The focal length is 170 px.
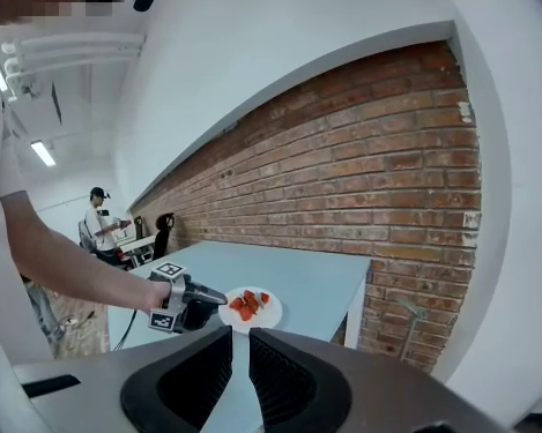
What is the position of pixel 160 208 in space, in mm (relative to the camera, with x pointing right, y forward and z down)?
(-1316, 1848, -129)

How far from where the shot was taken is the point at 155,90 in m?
1.017

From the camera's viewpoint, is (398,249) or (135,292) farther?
(398,249)

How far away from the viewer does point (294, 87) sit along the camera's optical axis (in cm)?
61.5

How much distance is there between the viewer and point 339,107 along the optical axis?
0.550m

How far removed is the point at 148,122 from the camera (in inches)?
47.65

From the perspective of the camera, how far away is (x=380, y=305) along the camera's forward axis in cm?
59.1

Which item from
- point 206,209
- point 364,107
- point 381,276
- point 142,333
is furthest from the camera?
point 206,209

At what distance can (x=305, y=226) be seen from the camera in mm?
743

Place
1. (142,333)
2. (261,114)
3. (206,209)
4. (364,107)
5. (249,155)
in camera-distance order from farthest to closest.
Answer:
1. (206,209)
2. (249,155)
3. (261,114)
4. (364,107)
5. (142,333)

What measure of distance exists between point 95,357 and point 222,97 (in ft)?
2.823

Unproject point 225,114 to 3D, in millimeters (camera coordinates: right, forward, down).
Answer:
(-175, 686, -435)

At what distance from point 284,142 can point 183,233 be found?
52.41 inches

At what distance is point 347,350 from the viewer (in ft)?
0.228

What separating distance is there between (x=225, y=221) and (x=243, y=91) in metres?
0.717

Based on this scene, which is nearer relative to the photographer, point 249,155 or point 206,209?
point 249,155

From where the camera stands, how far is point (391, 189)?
20.42 inches

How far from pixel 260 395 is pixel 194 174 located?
129.3cm

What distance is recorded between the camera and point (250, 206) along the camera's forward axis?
0.916 metres

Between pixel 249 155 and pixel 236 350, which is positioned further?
pixel 249 155

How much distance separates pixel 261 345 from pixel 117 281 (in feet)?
1.055

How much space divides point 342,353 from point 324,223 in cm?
64.4

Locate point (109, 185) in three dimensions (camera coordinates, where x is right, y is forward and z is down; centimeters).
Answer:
(-352.5, 292.1, -83.2)
